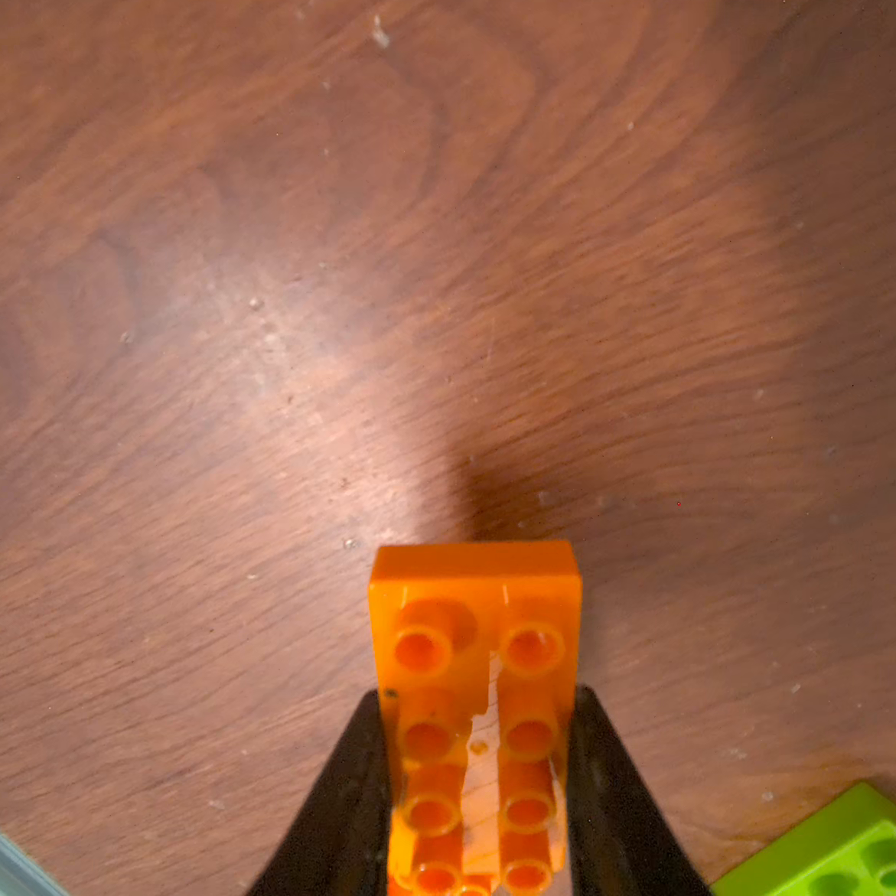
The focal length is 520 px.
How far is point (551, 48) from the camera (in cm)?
8.1
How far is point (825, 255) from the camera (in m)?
0.089
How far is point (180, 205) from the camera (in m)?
0.090
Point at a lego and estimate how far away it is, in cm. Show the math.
Location: (476, 607)
Opposite edges: (382, 718), (571, 718)
Span in the image = 571 - 382 = 189 px
Actual span ~ 3.1 cm
Depth = focal length * actual span / span in the image = 520 * 3.1 / 189 = 8.5 cm
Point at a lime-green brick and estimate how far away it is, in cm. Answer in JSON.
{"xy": [858, 849], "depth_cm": 12.5}
